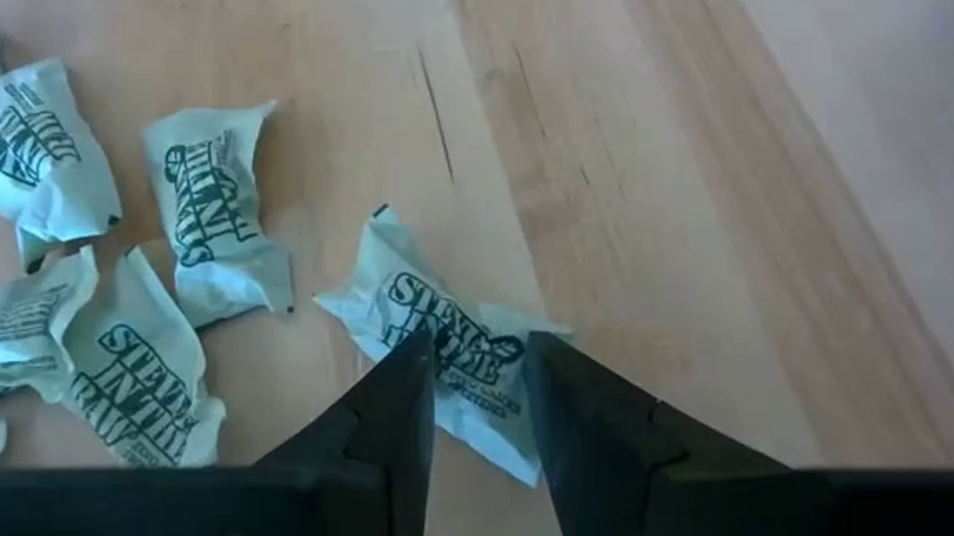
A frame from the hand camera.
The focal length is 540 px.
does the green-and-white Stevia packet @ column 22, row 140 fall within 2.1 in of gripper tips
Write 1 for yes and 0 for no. 0
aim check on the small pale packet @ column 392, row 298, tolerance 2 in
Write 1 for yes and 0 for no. 1
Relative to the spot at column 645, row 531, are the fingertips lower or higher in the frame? higher
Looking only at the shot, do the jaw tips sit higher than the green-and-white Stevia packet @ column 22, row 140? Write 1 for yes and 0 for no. 0
